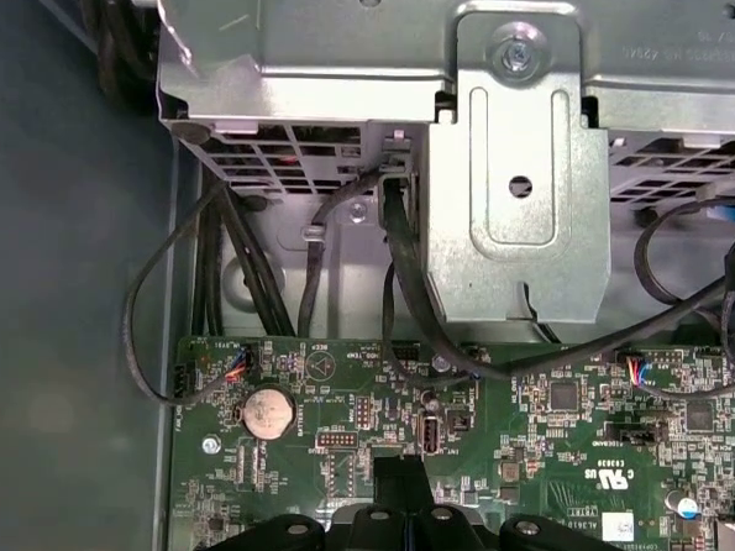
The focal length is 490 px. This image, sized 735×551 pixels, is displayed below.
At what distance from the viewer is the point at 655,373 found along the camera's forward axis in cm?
20.6

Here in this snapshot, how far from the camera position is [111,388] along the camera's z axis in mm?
158

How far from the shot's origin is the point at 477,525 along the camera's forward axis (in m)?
0.105

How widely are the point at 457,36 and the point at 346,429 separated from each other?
0.151 metres

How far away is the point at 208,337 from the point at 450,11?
152 mm

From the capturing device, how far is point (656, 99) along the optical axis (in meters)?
0.132

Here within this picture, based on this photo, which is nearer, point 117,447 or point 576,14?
point 576,14

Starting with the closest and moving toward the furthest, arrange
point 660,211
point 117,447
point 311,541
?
point 311,541
point 117,447
point 660,211

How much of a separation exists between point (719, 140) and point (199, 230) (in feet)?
0.649

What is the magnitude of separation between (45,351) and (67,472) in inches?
1.42

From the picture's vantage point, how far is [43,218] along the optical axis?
0.125m

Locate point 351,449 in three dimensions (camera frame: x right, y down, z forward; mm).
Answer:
(-7, 72, 203)

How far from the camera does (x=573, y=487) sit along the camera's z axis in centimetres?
20.2

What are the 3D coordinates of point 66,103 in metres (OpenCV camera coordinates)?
(-0.082, -0.047, 0.132)

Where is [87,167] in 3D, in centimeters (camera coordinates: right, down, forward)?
(-8.2, -3.2, 14.3)

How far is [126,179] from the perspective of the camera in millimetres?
165

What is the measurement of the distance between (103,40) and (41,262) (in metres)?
0.061

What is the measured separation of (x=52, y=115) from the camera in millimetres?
127

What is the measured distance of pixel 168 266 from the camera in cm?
20.0

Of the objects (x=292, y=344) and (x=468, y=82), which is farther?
(x=292, y=344)

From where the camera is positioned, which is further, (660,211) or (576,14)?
(660,211)

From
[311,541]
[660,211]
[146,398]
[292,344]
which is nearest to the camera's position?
[311,541]

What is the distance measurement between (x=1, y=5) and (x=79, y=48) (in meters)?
0.027
